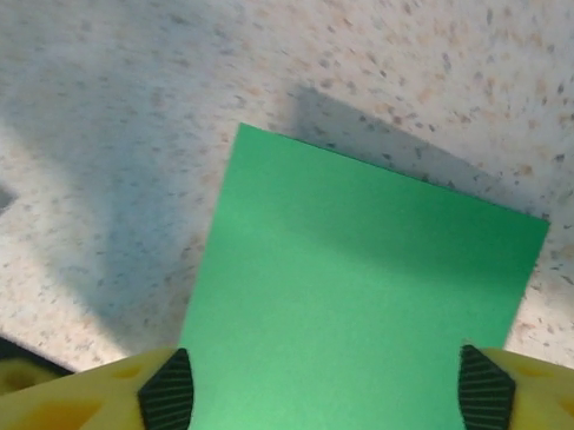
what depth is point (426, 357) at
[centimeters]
13.1 centimeters from the camera.
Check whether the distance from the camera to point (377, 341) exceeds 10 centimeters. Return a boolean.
True
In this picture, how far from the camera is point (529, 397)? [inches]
Close to 2.6 inches.
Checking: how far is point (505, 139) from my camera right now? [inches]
Roughly 4.9 inches from the viewpoint.
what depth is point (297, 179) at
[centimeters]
It's 13.9 centimeters away.
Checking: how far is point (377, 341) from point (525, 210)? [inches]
roughly 2.2 inches
